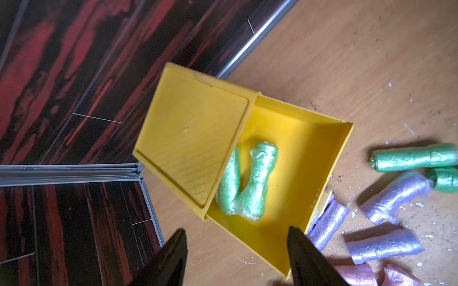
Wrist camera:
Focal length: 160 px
forward fingertip travel left to the lavender roll @ 399,242: 11 centimetres.
sensor-to-green roll @ 411,160 distance: 28 centimetres.
the green roll @ 411,160 sideways correction: 31 centimetres to the right.
lateral correction for the lavender roll @ 399,242: Right.
